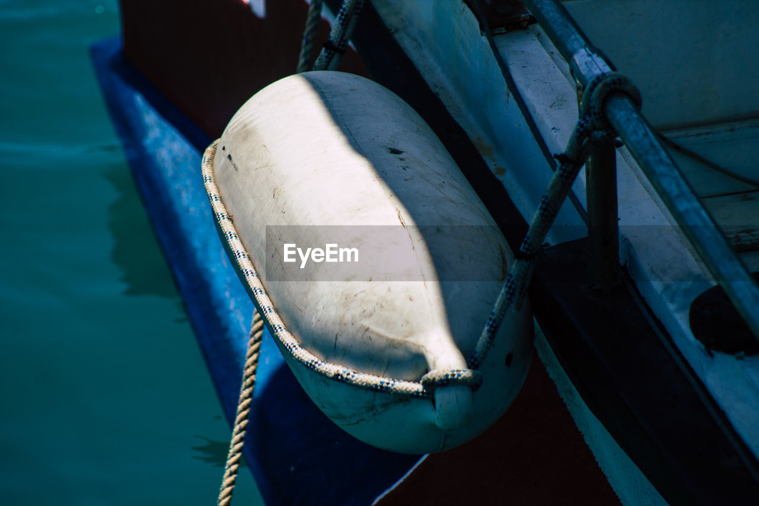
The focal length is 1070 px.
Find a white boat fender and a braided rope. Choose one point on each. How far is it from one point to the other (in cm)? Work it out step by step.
White boat fender: at (404, 281), depth ≈ 135.3 cm
Braided rope: at (554, 200), depth ≈ 132.3 cm
Gap across the image ≈ 21.1 cm
Depth gap = 135.3 − 132.3 = 3.0 cm
Straight-line distance = √(gap across the image² + depth gap²) = √(21.1² + 3.0²) = 21.3 cm
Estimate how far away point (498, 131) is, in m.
1.774
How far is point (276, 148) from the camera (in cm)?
160.1
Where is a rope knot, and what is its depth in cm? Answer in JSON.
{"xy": [450, 378], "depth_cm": 128.4}
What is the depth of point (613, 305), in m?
1.419
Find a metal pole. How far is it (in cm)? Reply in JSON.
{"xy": [602, 216], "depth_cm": 135.9}
